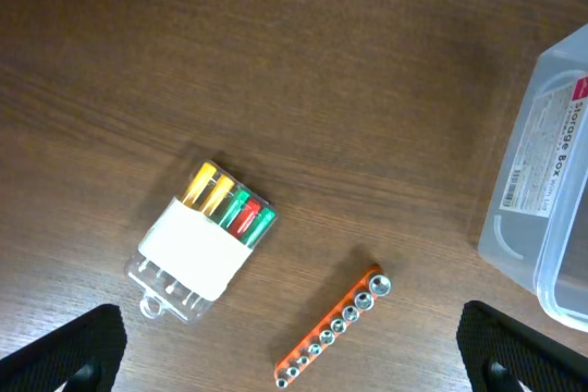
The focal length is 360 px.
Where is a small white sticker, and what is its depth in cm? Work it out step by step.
Position in the image: (552, 124)
Endpoints: (523, 212), (565, 85)
Size in the image = √((565 − 523)² + (212 − 85)²) = 134 px
Actual size ≈ 7.8 cm
Depth = focal length × actual size / size in the image = 360 × 7.8 / 134 = 21.0 cm
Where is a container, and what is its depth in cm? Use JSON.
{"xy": [560, 241], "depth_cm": 17.6}
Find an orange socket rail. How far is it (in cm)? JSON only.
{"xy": [296, 360], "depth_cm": 27.4}
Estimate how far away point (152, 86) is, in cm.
28.1
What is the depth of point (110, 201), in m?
0.288
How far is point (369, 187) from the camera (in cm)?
27.5
